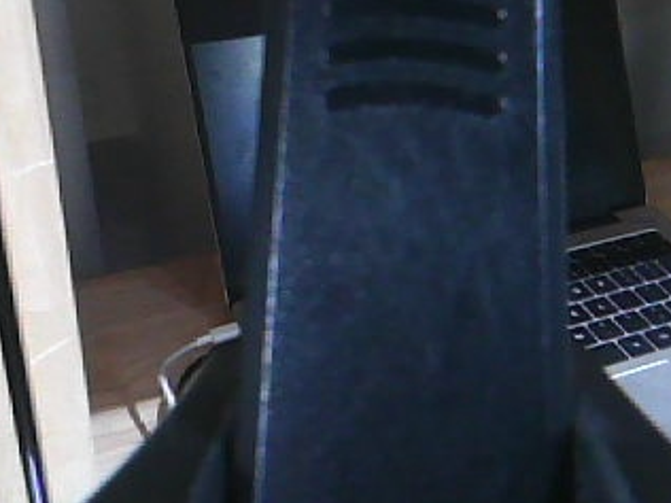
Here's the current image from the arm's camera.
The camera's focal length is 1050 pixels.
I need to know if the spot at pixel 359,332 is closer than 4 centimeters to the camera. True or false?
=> False
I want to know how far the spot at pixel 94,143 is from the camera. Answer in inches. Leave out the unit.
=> 28.7
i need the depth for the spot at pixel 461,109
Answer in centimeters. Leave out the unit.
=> 9.5
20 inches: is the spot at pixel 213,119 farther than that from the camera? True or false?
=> True
